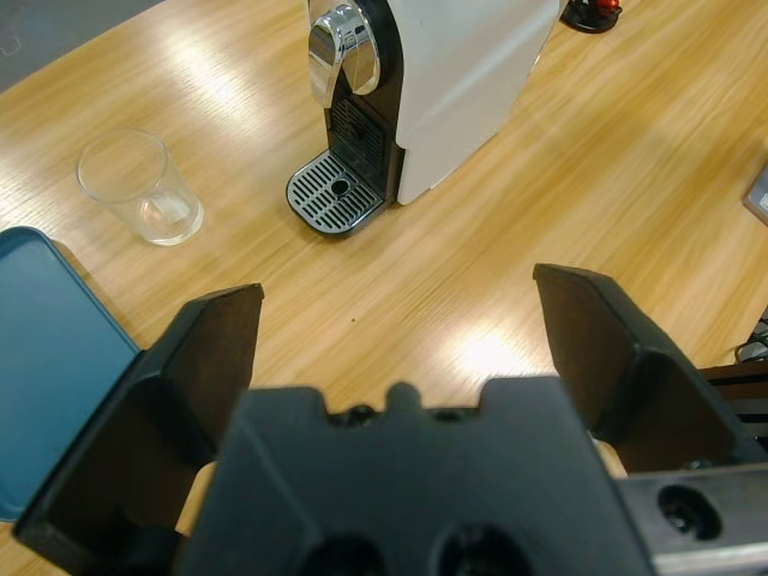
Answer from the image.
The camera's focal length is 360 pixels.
Prompt: For a two-finger grasp, how wide is the grate at 329,197?
A: 83 millimeters B: 58 millimeters
Response: A

